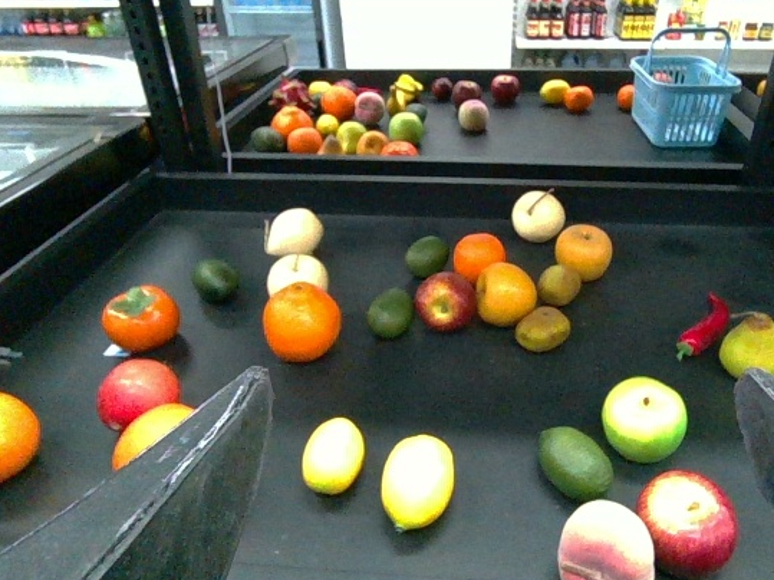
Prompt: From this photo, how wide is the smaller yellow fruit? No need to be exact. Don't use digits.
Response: six centimetres

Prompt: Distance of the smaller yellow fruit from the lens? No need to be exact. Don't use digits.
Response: fifty-five centimetres

